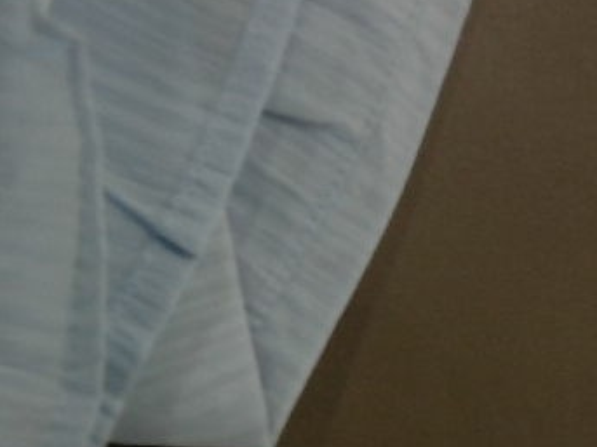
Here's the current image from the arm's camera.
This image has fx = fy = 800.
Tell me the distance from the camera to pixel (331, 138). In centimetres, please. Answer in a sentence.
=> It's about 17.3 centimetres away.
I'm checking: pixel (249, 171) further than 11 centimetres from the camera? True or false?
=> True
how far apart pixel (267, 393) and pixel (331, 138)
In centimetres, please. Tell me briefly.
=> ~5.6 centimetres
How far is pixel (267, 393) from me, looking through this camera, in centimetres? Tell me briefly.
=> 16.3 centimetres.
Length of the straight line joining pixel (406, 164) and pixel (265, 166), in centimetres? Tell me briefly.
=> Somewhere around 3.2 centimetres.
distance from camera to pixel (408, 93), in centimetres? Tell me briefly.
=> 17.9 centimetres from the camera.
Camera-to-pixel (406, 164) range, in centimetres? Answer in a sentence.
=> That's 17.8 centimetres.
